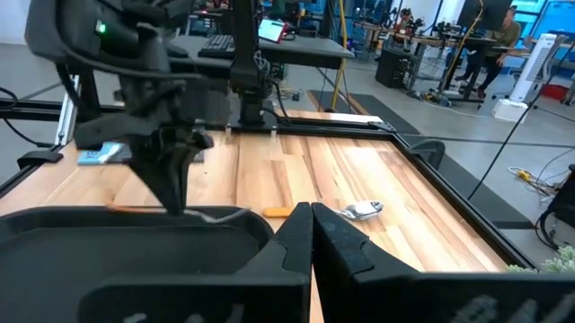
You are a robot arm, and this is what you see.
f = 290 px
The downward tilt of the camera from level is 31 degrees.
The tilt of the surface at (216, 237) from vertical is 89 degrees.
